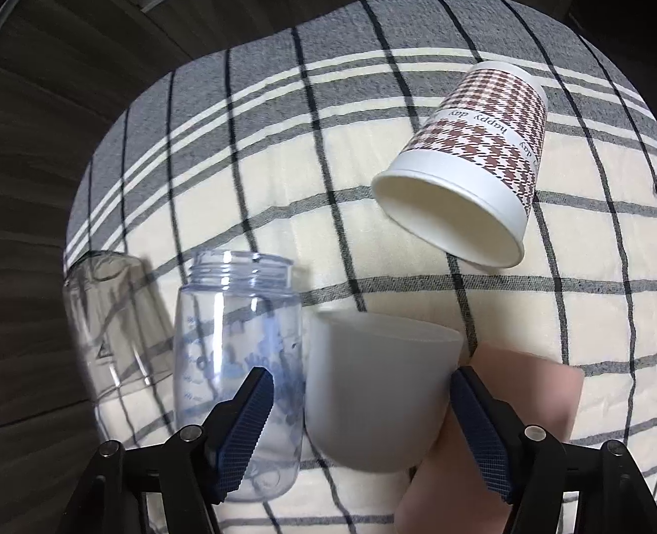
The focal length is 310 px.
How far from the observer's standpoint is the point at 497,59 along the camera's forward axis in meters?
0.16

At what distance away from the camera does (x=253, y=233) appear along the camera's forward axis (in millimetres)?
191

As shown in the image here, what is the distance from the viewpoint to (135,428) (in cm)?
21.1

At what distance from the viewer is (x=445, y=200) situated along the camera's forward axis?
0.368ft

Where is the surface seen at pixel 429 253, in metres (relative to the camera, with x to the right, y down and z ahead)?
(0.055, -0.008, 0.164)

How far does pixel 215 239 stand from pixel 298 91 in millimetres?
117

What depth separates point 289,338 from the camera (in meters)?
0.14

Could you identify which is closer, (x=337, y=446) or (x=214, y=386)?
(x=337, y=446)

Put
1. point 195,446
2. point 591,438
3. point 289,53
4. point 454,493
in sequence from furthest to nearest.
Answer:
point 289,53
point 591,438
point 454,493
point 195,446

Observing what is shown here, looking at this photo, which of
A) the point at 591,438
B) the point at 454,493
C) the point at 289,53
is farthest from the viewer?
the point at 289,53

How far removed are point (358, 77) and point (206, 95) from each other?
0.418 ft

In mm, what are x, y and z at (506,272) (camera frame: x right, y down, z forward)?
(99, 1, 151)

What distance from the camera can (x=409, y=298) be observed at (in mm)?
165

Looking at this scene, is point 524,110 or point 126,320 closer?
point 524,110

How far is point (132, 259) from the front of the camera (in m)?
0.20

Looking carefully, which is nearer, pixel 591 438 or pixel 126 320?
pixel 591 438

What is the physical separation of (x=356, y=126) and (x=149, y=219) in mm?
173

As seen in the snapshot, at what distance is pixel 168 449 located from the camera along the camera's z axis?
0.06m

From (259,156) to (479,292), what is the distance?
16.2cm

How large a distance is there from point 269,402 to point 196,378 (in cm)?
4.9

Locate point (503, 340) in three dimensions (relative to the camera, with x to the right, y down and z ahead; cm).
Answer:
(9.8, 4.0, 14.9)

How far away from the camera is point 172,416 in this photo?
19.9 cm

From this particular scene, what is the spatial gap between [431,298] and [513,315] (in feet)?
0.16
